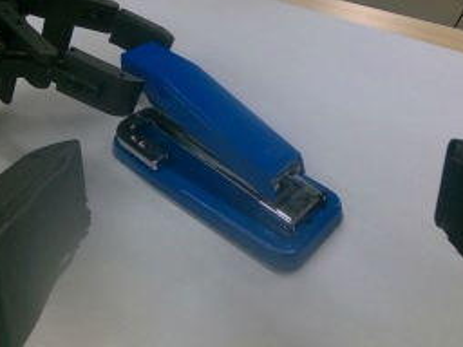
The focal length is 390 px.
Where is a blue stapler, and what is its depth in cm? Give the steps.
Position in the image: (196, 143)
Edge pixels: (179, 203), (252, 112)
Span in pixels = sqrt((252 - 179)**2 + (203 - 112)**2) = 117 px
Actual span ~ 5.8 cm
Distance from the camera = focal length * actual span / span in pixels = 390 * 5.8 / 117 = 19.3 cm
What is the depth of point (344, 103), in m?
0.269
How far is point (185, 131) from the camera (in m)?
0.207
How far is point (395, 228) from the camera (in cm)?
18.5
